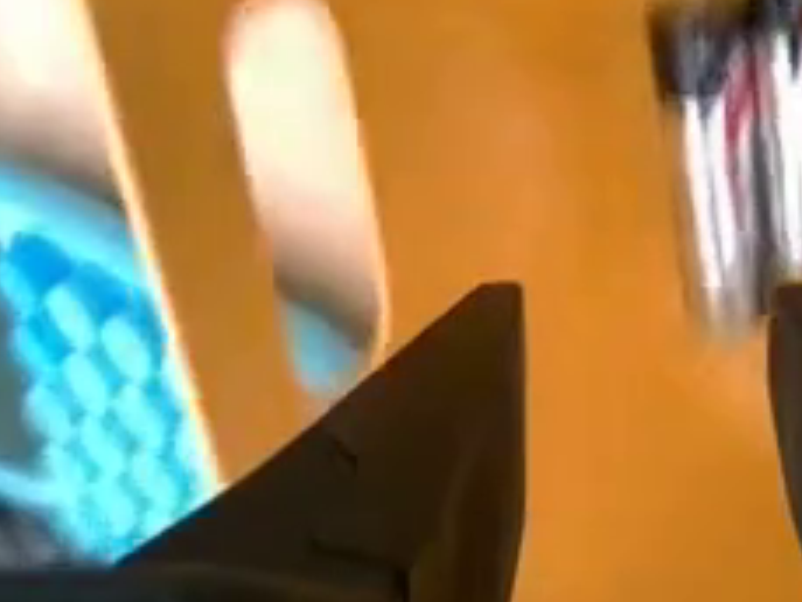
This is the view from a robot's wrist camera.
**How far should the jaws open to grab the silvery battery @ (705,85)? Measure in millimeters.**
11 millimeters

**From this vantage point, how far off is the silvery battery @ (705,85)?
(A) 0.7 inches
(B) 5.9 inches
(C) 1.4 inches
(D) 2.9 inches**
(B) 5.9 inches

